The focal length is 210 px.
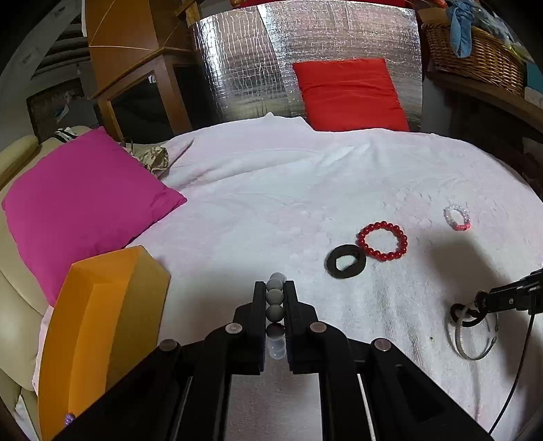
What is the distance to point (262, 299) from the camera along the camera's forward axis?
0.326 ft

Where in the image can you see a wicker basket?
[477,56]

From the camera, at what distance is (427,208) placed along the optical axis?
0.25m

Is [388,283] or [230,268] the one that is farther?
[230,268]

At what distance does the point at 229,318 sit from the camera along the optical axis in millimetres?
195

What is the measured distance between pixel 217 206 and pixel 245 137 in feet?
0.79

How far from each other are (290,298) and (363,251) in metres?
0.16

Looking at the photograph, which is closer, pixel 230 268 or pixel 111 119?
pixel 230 268

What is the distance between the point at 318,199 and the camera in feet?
1.06

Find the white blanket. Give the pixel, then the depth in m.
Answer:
[271,204], 0.338 m

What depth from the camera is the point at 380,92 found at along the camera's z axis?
0.63 meters

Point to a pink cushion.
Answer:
(82, 204)

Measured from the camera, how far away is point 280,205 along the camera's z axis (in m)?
0.33

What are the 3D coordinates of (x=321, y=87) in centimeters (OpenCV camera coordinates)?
(19.1, -51.4, 68.0)

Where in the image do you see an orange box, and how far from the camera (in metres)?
(100,324), 0.204 metres

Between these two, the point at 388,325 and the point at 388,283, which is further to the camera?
the point at 388,283

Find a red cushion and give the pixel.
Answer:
[350,94]

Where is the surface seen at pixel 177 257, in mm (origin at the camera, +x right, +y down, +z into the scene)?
(-137, 53, 283)

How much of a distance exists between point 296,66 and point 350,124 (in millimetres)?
356

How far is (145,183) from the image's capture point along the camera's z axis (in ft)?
1.28

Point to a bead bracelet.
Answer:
[275, 312]

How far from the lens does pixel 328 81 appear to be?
0.67 m

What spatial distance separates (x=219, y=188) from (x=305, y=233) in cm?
24.8
